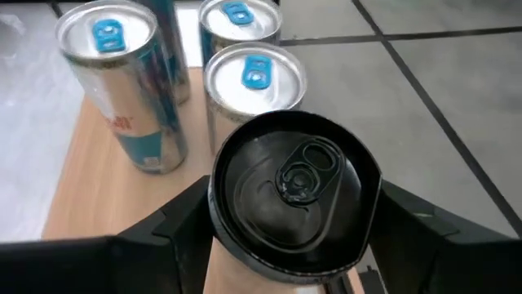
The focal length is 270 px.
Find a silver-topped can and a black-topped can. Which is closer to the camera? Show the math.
Silver-topped can: pixel (236, 21), depth: about 16.1 cm
Black-topped can: pixel (294, 188), depth: about 8.1 cm
Compare the depths: 8.1 < 16.1
Answer: black-topped can
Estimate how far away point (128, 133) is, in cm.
18.8
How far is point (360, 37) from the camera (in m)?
1.745
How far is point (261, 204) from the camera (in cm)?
8.1
